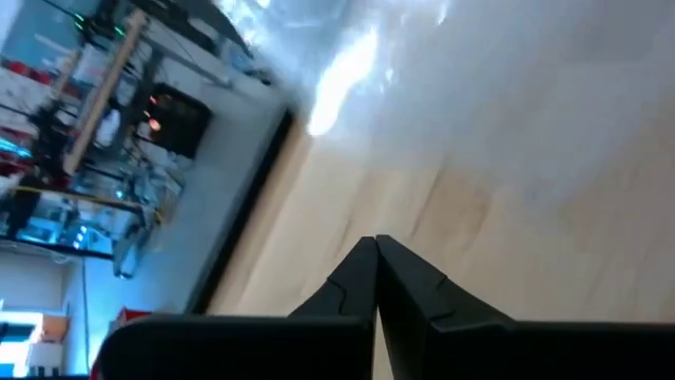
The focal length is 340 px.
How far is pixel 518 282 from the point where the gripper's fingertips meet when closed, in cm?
13.9

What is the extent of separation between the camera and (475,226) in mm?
232

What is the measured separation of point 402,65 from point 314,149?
129 mm

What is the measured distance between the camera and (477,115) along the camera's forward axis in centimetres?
25.6

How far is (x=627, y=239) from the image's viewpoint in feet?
0.571

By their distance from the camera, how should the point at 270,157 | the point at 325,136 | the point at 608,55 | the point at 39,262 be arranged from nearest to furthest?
the point at 608,55 < the point at 325,136 < the point at 270,157 < the point at 39,262

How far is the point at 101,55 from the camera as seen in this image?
3.010 m

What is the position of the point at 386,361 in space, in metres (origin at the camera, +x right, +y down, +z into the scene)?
(0.034, 0.122, 0.247)

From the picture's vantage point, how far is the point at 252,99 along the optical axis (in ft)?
9.109

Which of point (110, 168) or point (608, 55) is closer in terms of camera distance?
point (608, 55)

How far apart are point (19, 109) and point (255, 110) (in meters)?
1.849

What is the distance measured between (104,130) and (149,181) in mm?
556

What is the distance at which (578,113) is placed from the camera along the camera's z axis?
0.682 feet

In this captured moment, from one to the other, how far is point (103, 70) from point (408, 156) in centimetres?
356.6

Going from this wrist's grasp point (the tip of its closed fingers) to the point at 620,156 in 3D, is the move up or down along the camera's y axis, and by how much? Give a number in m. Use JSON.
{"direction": "up", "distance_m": 0.039}

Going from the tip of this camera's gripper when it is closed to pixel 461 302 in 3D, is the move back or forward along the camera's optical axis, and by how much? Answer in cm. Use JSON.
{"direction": "back", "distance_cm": 4.6}

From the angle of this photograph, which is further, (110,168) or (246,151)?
(110,168)

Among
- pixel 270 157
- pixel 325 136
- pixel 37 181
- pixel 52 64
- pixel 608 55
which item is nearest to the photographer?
pixel 608 55

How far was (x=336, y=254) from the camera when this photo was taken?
0.313 metres

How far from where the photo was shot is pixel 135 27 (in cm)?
292.5

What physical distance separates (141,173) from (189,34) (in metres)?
1.514

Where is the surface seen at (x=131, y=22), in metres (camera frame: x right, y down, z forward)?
(-1.798, -1.464, 2.911)

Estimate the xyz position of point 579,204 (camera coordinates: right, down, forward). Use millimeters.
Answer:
(137, 7, 193)

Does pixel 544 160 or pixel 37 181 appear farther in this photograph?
pixel 37 181

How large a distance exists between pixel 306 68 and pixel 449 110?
240 millimetres

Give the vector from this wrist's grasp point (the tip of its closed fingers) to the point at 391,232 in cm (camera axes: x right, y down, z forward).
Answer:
(3.2, 1.3, 16.8)

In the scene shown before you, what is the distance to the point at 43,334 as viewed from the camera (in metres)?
3.289
